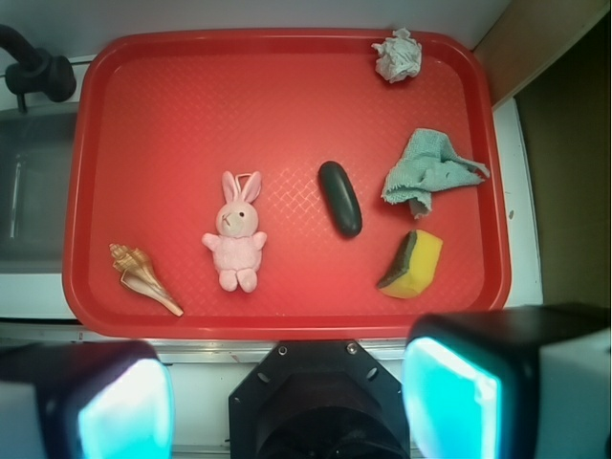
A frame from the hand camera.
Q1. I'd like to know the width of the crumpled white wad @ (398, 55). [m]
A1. Maybe 0.045 metres.

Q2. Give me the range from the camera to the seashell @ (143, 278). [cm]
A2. Looks like 26.4 centimetres.

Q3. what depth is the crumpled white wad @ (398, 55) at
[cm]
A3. Looks like 29.1 centimetres.

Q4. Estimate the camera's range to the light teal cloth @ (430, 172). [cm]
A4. Around 26.6 centimetres.

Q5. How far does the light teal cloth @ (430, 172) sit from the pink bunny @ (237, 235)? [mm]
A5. About 172 millimetres apart.

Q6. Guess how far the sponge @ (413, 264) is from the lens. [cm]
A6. Depth: 25.7 centimetres.

